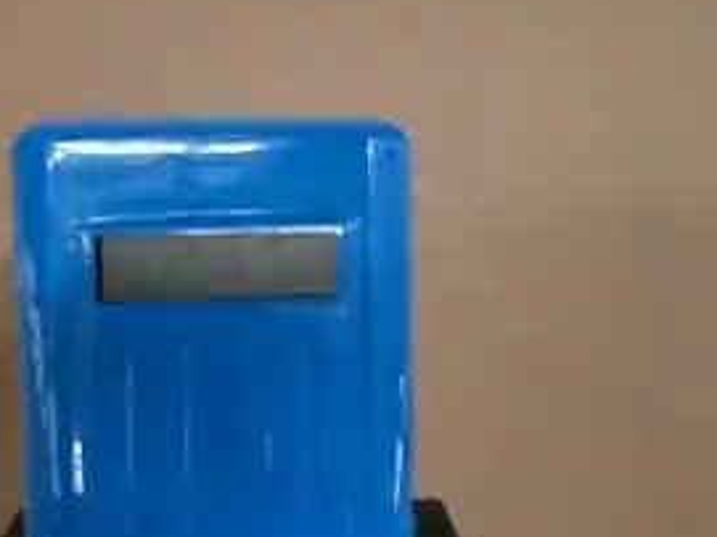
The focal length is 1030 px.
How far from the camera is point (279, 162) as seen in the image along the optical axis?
123 millimetres

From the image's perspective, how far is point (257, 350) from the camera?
0.13 metres

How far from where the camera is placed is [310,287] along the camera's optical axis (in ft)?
0.41

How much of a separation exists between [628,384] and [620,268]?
33 mm

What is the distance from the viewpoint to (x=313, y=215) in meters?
0.12

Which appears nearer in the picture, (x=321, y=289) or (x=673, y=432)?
(x=321, y=289)

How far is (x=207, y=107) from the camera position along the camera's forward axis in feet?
0.92

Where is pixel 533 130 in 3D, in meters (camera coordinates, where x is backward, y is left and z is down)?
(-0.296, -0.050, -0.040)

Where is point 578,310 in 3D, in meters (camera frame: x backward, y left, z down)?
(-0.298, -0.062, 0.011)

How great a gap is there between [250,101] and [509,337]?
0.10m

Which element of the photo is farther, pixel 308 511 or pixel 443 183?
pixel 443 183

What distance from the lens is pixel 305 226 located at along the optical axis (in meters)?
0.12

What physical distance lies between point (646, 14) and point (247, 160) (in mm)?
213

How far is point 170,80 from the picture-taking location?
0.28 meters

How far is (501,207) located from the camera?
29.4cm

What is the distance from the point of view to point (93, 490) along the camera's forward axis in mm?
125

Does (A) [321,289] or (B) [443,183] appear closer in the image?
(A) [321,289]

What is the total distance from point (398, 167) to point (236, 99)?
0.16 m

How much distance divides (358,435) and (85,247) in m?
0.04

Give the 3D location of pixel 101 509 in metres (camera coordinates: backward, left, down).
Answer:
(-0.125, 0.031, 0.029)

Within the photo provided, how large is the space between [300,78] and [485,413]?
0.11 metres
